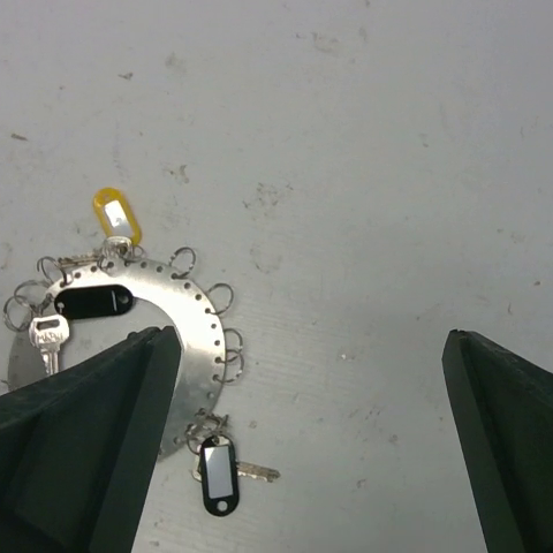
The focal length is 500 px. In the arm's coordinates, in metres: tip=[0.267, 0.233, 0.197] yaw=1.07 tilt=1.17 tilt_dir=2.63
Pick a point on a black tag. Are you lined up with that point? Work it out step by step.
Black tag: at (95, 302)
Going straight down, the gripper lands at: (307, 386)
Offset right in the picture ≈ -0.143 m
Offset up in the picture ≈ 0.054 m
Picture right, in the arm's axes = (cos(yaw), sin(yaw)) = (cos(1.07), sin(1.07)) = (0.480, 0.877)
Picture up, in the arm's axes = (-sin(yaw), cos(yaw)) = (-0.877, 0.480)
Move = offset right × picture right + offset up × picture up = -0.143 × (0.480, 0.877) + 0.054 × (-0.877, 0.480) = (-0.116, -0.099) m
Goal = tip + move = (0.267, 0.233) + (-0.116, -0.099) = (0.151, 0.134) m
Distance to move = √((-0.116)² + (-0.099)²) = 0.153 m
Lined up (within 0.02 m)? 0.153 ≥ 0.02, so no
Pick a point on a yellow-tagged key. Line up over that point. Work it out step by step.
Yellow-tagged key: at (111, 206)
Going straight down, the gripper lands at: (307, 386)
Offset right in the picture ≈ -0.141 m
Offset up in the picture ≈ 0.125 m
Picture right, in the arm's axes = (cos(yaw), sin(yaw)) = (cos(1.07), sin(1.07)) = (0.480, 0.877)
Picture up, in the arm's axes = (-sin(yaw), cos(yaw)) = (-0.877, 0.480)
Move = offset right × picture right + offset up × picture up = -0.141 × (0.480, 0.877) + 0.125 × (-0.877, 0.480) = (-0.177, -0.064) m
Goal = tip + move = (0.267, 0.233) + (-0.177, -0.064) = (0.090, 0.169) m
Distance to move = √((-0.177)² + (-0.064)²) = 0.188 m
Lined up already (within 0.02 m)? 0.188 ≥ 0.02, so no
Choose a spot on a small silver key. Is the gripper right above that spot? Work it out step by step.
Small silver key: at (47, 327)
Going straight down, the gripper lands at: (307, 386)
Offset right in the picture ≈ -0.174 m
Offset up in the picture ≈ 0.037 m
Picture right, in the arm's axes = (cos(yaw), sin(yaw)) = (cos(1.07), sin(1.07)) = (0.480, 0.877)
Picture up, in the arm's axes = (-sin(yaw), cos(yaw)) = (-0.877, 0.480)
Move = offset right × picture right + offset up × picture up = -0.174 × (0.480, 0.877) + 0.037 × (-0.877, 0.480) = (-0.116, -0.135) m
Goal = tip + move = (0.267, 0.233) + (-0.116, -0.135) = (0.151, 0.098) m
Distance to move = √((-0.116)² + (-0.135)²) = 0.178 m
Lined up (within 0.02 m)? 0.178 ≥ 0.02, so no
